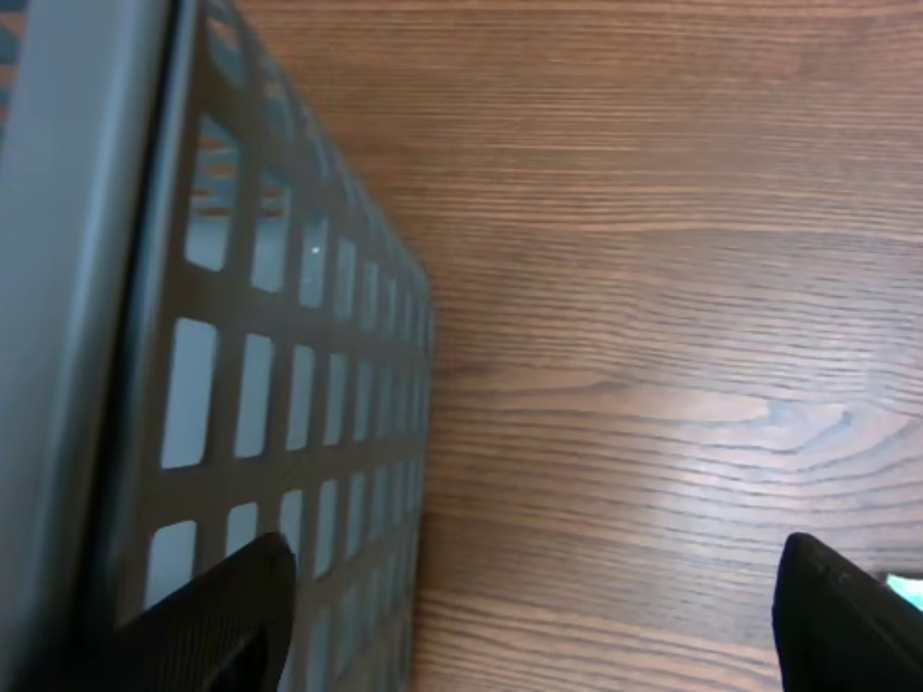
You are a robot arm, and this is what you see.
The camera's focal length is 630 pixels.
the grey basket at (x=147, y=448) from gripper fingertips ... 5.6cm
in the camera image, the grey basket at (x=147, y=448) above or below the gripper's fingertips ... above
